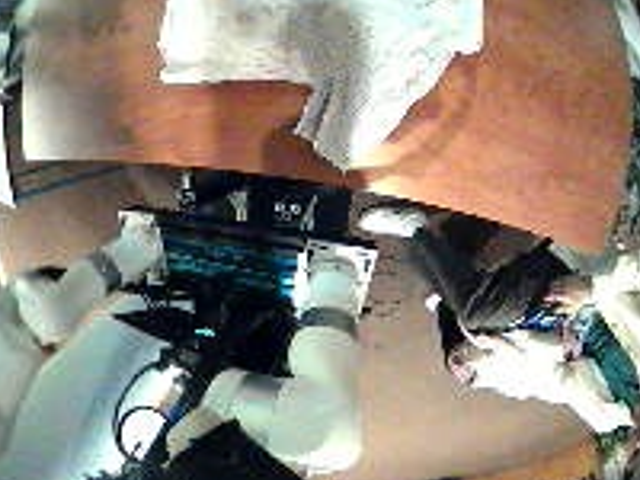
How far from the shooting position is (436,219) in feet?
3.540

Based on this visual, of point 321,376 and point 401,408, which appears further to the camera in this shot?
point 401,408

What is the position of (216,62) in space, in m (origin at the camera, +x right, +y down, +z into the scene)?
(-0.139, -0.252, 0.271)

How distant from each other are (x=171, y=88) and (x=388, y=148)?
0.353 metres

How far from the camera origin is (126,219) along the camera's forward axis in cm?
46.6

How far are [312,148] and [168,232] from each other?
1.233 ft

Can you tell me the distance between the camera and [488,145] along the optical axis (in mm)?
290

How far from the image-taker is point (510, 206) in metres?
0.317

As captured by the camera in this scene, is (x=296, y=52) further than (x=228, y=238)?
No

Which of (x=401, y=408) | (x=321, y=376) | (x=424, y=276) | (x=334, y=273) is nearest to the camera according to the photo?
(x=321, y=376)

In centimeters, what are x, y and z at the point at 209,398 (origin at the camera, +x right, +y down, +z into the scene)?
(-10.9, 16.4, 20.3)

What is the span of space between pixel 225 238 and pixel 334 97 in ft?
1.083

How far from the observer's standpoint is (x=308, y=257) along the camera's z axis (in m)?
0.449

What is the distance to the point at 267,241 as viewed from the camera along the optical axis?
0.455 metres

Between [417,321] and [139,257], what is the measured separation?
55.05 inches

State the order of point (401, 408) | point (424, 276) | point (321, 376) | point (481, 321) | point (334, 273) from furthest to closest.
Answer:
point (401, 408), point (424, 276), point (481, 321), point (334, 273), point (321, 376)

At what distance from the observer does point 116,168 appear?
1.185 m

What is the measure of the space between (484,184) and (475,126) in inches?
3.24

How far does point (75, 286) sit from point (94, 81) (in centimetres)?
41.3

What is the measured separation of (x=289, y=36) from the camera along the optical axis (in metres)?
0.253

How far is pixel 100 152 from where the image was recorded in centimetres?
36.0

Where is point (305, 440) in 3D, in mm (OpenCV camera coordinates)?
(-8, 181, 179)

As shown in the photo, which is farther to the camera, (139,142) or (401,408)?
(401,408)
